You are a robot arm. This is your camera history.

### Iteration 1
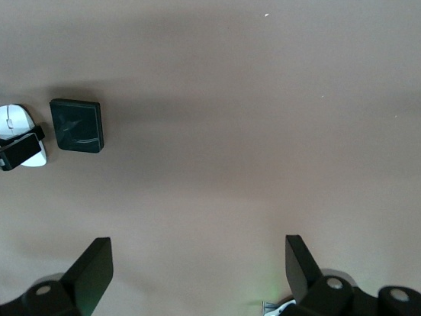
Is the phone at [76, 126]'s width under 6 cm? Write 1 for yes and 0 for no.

0


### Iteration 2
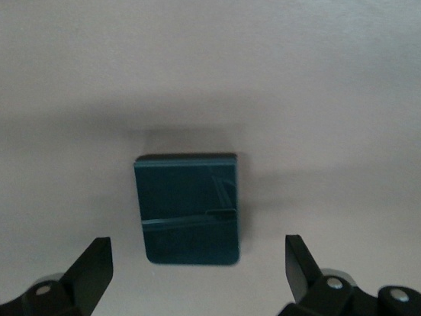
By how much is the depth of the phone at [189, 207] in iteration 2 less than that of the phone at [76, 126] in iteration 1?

24.9 cm

